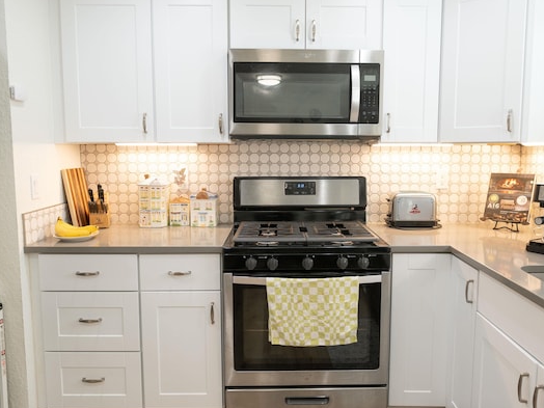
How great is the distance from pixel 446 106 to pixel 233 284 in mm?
1457

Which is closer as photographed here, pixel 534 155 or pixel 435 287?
pixel 435 287

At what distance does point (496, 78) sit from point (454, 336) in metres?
1.28

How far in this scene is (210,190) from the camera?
266 cm

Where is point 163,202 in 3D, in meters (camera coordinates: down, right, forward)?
(-0.01, -0.63, 2.52)

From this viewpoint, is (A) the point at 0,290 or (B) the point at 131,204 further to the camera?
(B) the point at 131,204

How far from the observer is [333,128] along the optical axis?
7.34 feet

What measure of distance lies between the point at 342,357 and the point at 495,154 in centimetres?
156

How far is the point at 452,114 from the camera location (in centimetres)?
224

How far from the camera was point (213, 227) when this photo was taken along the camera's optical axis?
2.53 meters

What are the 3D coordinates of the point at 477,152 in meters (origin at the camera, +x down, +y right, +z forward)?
(-0.32, 1.26, 2.59)

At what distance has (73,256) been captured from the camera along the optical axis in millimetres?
2075

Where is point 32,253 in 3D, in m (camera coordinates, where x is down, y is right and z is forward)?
(0.24, -1.14, 2.08)

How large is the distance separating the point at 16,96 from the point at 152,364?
1.39 m

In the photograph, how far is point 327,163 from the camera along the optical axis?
8.63 feet

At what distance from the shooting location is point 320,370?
2.07 meters

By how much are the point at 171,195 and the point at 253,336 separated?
3.49 ft

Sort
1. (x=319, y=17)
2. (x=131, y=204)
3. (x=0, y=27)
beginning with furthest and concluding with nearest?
(x=131, y=204) > (x=319, y=17) > (x=0, y=27)

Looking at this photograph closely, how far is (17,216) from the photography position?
1.99 meters

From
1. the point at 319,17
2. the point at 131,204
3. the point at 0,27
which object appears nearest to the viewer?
the point at 0,27

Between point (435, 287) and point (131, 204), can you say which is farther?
point (131, 204)

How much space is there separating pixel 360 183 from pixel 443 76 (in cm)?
74

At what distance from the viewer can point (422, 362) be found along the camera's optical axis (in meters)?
2.11
